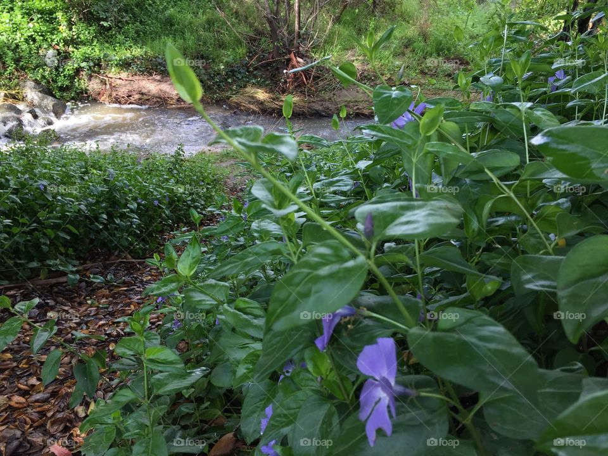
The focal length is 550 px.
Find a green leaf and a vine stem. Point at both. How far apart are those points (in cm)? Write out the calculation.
Green leaf: pixel (475, 354), depth: about 25.9 cm
Vine stem: pixel (308, 212), depth: about 28.0 cm
Difference across the image: about 10.3 cm
Depth difference = 28.0 - 25.9 = 2.1 cm
Straight-line distance = sqrt(difference across the image^2 + depth difference^2) = sqrt(10.3^2 + 2.1^2) = 10.5 cm
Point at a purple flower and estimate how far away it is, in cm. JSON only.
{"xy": [379, 387], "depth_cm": 28.4}
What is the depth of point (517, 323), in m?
0.362
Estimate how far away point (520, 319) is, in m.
0.364
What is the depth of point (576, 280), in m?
0.272
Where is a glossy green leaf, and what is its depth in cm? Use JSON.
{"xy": [315, 286], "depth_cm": 26.2}
